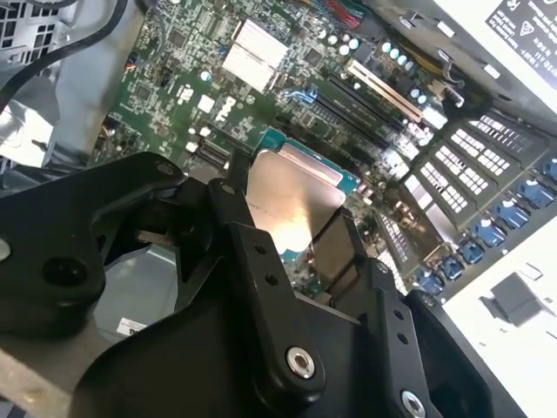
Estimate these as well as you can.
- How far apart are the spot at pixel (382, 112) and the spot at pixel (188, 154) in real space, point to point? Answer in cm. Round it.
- 19 cm
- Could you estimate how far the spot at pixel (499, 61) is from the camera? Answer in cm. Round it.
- 17 cm
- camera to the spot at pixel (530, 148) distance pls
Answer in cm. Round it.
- 25 cm
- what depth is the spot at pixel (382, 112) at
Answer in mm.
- 322 mm
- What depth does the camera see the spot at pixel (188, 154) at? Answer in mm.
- 349 mm
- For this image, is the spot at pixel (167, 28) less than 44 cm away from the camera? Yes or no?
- yes
